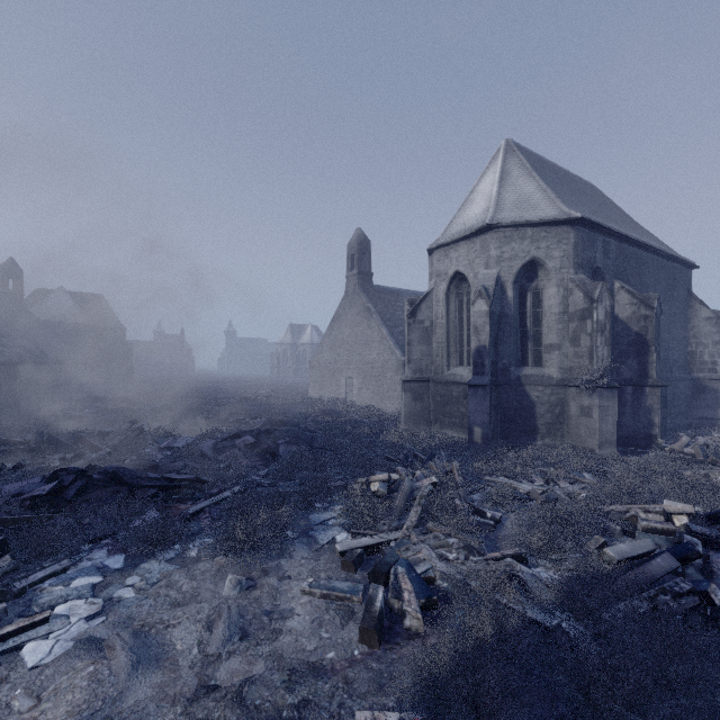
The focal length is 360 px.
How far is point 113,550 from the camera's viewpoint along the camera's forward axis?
17.0ft

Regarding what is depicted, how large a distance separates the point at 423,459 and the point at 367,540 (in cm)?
391

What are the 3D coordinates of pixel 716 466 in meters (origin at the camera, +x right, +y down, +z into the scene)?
(9.16, 2.74, 9.27)

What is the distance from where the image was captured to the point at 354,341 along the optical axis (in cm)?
2608

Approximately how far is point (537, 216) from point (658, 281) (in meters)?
7.37

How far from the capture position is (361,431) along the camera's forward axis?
14258mm

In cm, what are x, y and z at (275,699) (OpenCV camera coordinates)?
(-71, 283, 301)

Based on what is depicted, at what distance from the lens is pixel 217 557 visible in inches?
190

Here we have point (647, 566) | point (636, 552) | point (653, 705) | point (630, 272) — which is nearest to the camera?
point (653, 705)

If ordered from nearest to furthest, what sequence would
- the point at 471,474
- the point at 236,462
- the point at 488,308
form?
the point at 471,474, the point at 236,462, the point at 488,308

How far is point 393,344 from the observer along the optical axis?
21766 mm

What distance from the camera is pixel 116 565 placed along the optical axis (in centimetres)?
496

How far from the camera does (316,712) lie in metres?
2.91

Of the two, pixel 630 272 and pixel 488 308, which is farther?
pixel 630 272

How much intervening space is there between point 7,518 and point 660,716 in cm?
801

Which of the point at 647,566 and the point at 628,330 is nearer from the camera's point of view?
the point at 647,566

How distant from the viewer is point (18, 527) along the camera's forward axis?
17.3 feet

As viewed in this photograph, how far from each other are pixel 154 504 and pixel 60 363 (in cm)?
2436

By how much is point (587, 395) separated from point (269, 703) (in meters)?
11.0

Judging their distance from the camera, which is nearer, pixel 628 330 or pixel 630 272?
pixel 628 330

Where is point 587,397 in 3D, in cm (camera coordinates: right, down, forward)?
(680, 112, 1074)

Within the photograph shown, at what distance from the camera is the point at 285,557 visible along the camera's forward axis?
5.29m

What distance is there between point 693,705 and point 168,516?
6.55m
